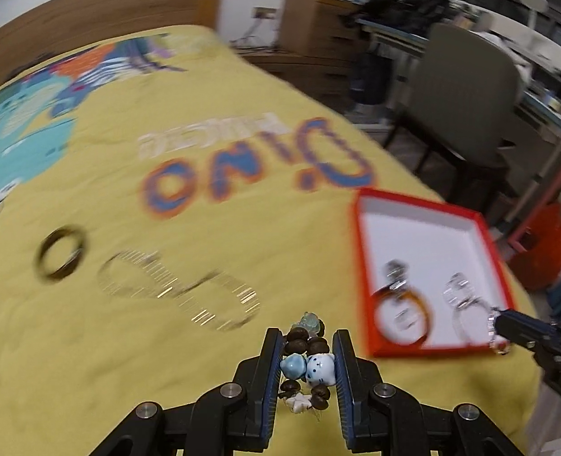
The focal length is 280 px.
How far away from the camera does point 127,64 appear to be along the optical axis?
33.73 inches

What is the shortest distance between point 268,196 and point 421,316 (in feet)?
0.77

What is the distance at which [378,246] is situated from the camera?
32.5 centimetres

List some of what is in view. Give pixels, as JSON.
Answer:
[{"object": "yellow bedspread", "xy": [75, 364]}, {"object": "beaded bracelet", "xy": [306, 364]}, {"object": "dark ring-shaped band", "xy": [60, 259]}, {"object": "silvery chain bracelet", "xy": [184, 292]}]

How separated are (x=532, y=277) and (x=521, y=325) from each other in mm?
1273

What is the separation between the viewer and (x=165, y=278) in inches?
10.12

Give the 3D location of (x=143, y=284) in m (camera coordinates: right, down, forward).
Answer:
(-0.137, 0.052, 0.248)

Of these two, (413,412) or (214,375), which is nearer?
(413,412)

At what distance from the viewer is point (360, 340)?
23.9 centimetres

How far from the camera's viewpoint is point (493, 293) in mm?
285

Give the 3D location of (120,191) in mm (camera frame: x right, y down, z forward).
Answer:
(-219, -56, 336)

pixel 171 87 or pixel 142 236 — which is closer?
pixel 142 236

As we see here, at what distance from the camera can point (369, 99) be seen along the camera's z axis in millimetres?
1554

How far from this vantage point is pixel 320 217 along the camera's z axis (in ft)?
1.12

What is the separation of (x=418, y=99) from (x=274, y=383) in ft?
3.64

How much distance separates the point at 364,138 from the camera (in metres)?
0.56

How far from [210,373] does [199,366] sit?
1.1 cm

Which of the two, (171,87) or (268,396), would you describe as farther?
(171,87)
